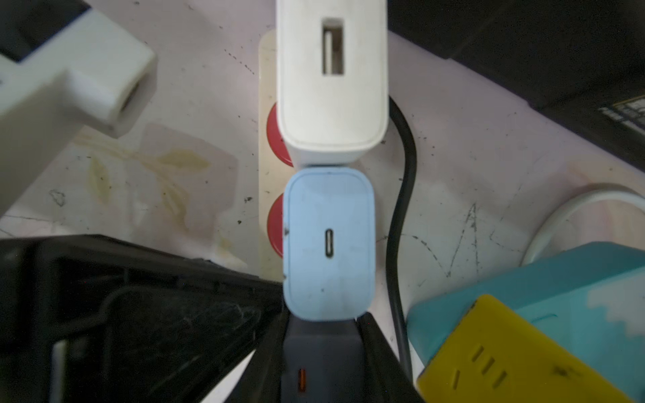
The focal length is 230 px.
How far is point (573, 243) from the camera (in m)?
0.161
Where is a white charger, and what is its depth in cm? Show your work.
Position in the image: (332, 34)
Edges: (277, 84), (387, 83)
Apparent size = √((387 - 277)² + (84 - 83)²) = 110 px
True size ≈ 2.8 cm
Depth = focal length · true size / apparent size = 230 · 2.8 / 110 = 5.9 cm
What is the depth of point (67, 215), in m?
0.128
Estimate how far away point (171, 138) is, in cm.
13.4
